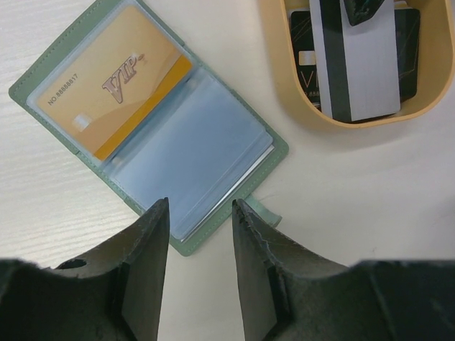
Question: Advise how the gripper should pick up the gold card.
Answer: Grasp it gently by its edges and slide it out without bending it.

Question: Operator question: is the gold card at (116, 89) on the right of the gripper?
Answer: nope

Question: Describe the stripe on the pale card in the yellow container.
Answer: A dark, straight stripe runs lengthwise along the card near one edge.

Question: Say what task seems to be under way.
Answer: Sorting or handling cards

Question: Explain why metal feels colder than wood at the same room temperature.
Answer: Metal conducts heat away from your skin faster than wood does.

